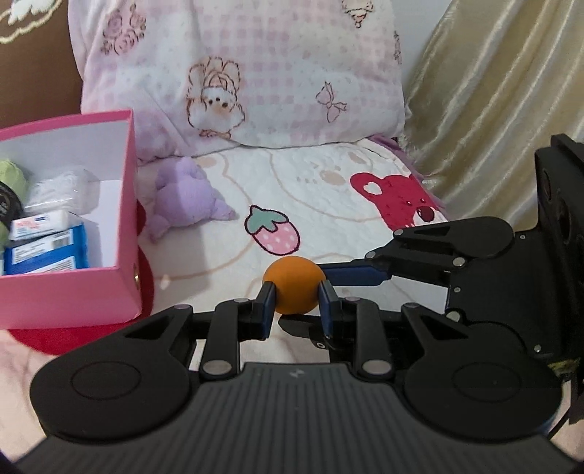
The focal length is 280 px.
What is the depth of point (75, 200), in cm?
24.5
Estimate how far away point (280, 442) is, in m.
0.038
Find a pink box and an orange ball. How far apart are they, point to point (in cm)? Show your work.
Pink box: at (102, 293), depth ≈ 15.7 cm
Orange ball: at (296, 277), depth ≈ 16.2 cm
Gap in the image plane ≈ 14.0 cm
Depth gap = 16.2 - 15.7 = 0.5 cm
Straight-line distance = √(gap in the image plane² + depth gap²) = √(14.0² + 0.5²) = 14.0 cm
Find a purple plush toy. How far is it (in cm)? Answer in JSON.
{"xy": [187, 199], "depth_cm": 28.9}
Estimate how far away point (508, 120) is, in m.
0.533
